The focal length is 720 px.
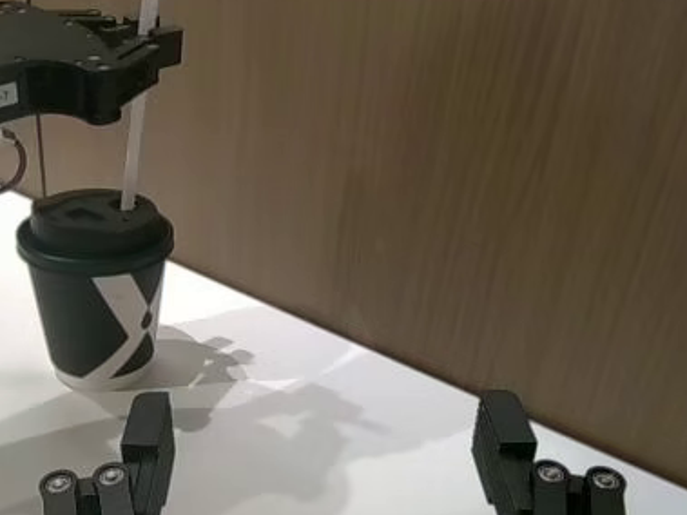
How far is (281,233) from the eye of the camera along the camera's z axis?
521 mm

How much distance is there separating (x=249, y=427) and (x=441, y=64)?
9.43 inches

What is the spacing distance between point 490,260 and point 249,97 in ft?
0.66

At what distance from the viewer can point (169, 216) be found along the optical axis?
1.908 feet

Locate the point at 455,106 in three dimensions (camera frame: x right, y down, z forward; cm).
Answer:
(6.3, -8.5, 42.3)

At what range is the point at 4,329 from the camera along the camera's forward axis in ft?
1.57

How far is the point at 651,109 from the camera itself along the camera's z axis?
36.8 cm

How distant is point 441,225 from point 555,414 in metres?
0.14

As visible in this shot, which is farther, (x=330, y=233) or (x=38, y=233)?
(x=330, y=233)

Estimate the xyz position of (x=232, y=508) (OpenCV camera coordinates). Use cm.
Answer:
(-5.8, 13.3, 36.3)

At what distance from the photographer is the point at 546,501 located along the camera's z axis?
14.9cm

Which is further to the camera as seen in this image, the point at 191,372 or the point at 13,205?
the point at 13,205

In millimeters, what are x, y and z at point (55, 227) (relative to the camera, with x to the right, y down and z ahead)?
(-160, -17, 385)

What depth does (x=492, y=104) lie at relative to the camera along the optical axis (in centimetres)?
41.1

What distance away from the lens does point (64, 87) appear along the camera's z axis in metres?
0.32

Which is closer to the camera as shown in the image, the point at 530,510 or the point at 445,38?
the point at 530,510

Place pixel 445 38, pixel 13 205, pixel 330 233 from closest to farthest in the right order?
pixel 445 38 < pixel 330 233 < pixel 13 205

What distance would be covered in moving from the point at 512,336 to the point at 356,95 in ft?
0.58

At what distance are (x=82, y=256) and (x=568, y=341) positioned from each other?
0.28m

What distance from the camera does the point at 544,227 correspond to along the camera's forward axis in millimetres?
413

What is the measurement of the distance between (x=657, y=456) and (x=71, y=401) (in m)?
0.35

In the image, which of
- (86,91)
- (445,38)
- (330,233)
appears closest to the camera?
(86,91)

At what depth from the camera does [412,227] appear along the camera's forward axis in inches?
18.11
